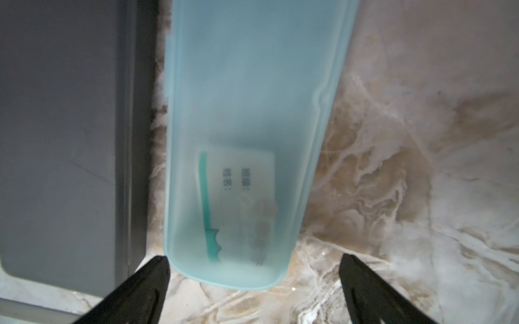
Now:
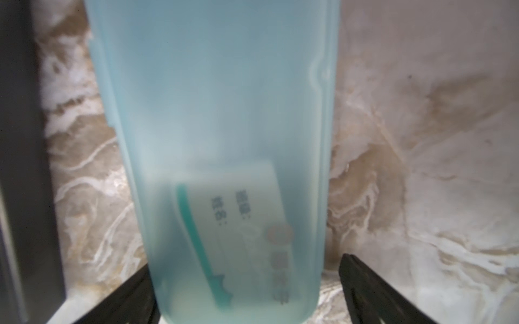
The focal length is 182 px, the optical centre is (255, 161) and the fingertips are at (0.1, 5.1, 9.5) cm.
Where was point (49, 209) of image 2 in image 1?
[146, 182]
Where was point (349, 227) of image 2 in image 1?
[379, 216]
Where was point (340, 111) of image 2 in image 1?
[377, 118]
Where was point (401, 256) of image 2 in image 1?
[424, 246]
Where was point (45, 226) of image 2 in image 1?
[144, 196]
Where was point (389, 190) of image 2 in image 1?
[416, 187]
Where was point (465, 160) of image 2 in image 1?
[487, 165]
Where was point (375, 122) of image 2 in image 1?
[407, 129]
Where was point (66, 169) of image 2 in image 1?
[161, 153]
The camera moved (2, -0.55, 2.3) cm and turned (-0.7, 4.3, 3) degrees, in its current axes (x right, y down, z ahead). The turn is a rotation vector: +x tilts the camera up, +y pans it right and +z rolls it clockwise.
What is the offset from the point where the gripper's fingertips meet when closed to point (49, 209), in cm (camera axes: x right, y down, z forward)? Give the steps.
In image 1: (146, 182)
Lens distortion: small
With the camera's turn undone = (146, 182) rotated by (0.7, -4.3, -3) degrees = (128, 187)
Disparity in x = 128 − 49 = 79 px
Pixels from centre = 128 − 255 = -127 px
Depth = (focal length × move right − pixels from centre × move ahead) ÷ disparity = (182 × 2 − (-127) × 2.3) ÷ 79 = (364 − (-292.1)) ÷ 79 = 656.1 ÷ 79 = 8.3 cm
Right of the camera ≈ -9.4 cm
Down from the camera ≈ 2.0 cm
Offset = (right, down, depth) − fingertips = (-9.4, 2.0, 8.3) − (0.1, 5.1, 9.5) = (-9.5, -3.1, -1.2) cm
If I closed now, would that point be between the fingertips? no
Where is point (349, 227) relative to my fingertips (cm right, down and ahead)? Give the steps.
In image 1: (379, 216)
Lens distortion: small
With the camera's turn undone = (379, 216) rotated by (0.7, -4.3, -3) degrees = (362, 205)
Disparity in y = 205 − 227 = -22 px
Pixels from centre = 205 − 161 = 44 px
Depth = (focal length × move down − pixels from centre × move ahead) ÷ disparity = (182 × (-0.55) − 44 × 2.3) ÷ (-22) = (-100.1 − 101.2) ÷ (-22) = -201.3 ÷ (-22) = 9.2 cm
Right of the camera ≈ 4.7 cm
Down from the camera ≈ 3.1 cm
Offset = (right, down, depth) − fingertips = (4.7, 3.1, 9.2) − (0.1, 5.1, 9.5) = (4.6, -2.0, -0.3) cm
If I closed now, would that point be between the fingertips? no
